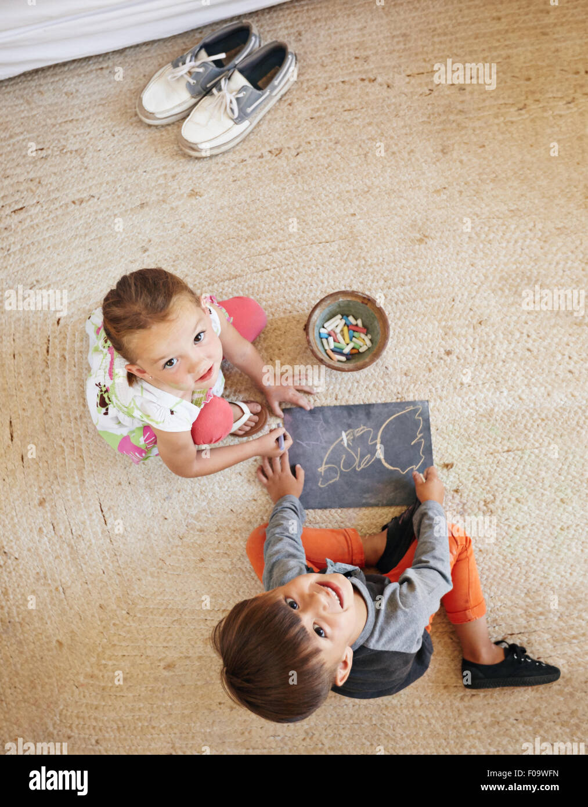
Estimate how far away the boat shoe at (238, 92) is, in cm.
116.0
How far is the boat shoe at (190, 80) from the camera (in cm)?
118.3
